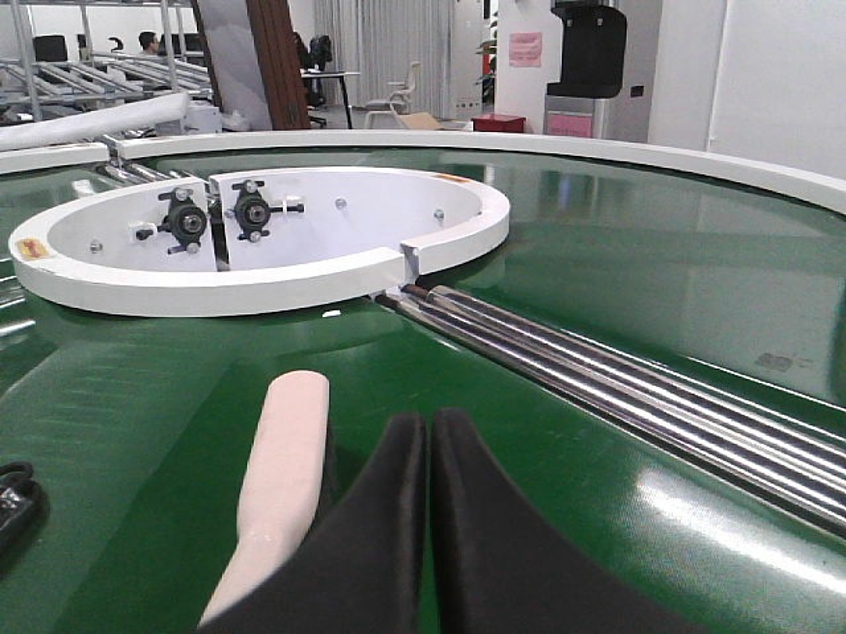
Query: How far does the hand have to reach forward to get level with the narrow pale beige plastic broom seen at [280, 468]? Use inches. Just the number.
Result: 6.4
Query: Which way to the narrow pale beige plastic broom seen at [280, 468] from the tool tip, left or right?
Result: left
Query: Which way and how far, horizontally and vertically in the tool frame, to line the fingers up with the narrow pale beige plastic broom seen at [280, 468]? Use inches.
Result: 2.6 left; 4.7 down
